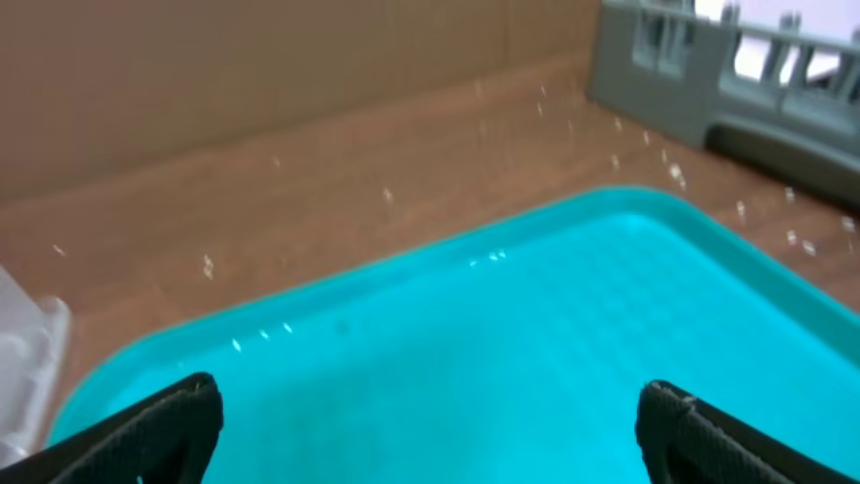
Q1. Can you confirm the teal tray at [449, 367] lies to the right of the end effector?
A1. Yes.

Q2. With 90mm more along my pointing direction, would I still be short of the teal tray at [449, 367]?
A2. Yes.

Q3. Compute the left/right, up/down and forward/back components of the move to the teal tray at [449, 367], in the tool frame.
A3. 10mm to the right; 98mm down; 119mm forward.

